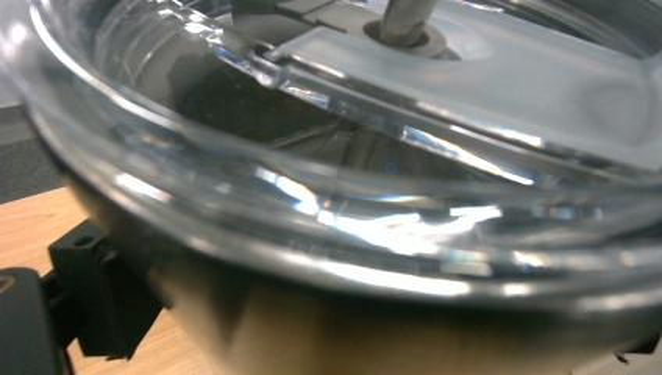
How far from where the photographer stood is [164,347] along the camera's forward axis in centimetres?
26.8

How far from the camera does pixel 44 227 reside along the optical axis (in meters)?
0.337

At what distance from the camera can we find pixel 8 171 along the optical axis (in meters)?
1.216

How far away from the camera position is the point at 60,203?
0.359 metres

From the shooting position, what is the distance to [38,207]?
0.354 metres

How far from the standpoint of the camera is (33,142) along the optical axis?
132.9cm

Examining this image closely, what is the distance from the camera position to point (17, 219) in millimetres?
342

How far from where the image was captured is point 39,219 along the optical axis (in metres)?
0.344
